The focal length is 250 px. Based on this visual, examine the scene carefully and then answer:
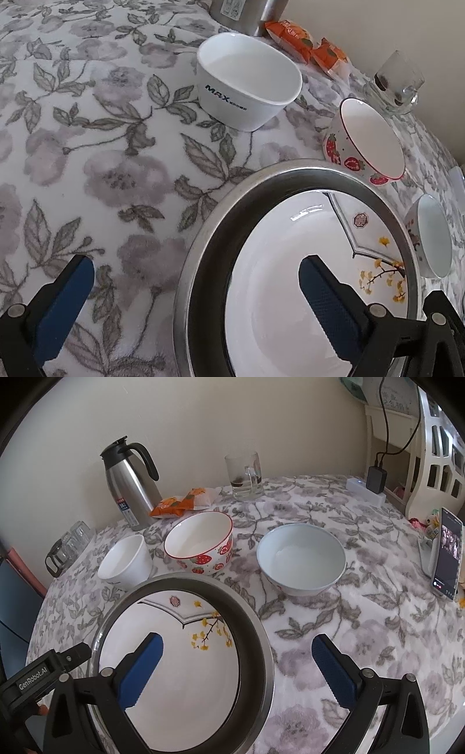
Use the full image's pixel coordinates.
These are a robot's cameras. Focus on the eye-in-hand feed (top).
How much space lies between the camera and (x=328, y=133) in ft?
0.917

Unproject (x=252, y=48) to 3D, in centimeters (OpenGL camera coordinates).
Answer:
(2.8, 16.5, -26.9)

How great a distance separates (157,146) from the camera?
22.9 cm

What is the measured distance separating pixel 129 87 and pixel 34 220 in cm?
17.3

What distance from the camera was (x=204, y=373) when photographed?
0.367 ft

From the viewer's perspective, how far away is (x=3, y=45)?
21.6 centimetres

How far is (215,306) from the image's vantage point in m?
0.131

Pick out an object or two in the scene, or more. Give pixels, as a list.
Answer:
- white MAX bowl [247,84]

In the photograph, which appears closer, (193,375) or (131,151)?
(193,375)

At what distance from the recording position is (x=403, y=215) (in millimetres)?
315

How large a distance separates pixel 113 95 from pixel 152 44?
114 mm

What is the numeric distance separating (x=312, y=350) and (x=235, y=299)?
0.324 ft

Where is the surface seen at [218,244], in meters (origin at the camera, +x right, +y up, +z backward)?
(-0.008, -0.033, -0.147)

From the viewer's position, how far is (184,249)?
0.197 metres

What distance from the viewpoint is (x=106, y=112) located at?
0.226 meters

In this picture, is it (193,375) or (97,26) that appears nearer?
(193,375)

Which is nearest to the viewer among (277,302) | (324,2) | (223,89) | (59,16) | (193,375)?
(193,375)

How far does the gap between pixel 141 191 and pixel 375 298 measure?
9.22 inches
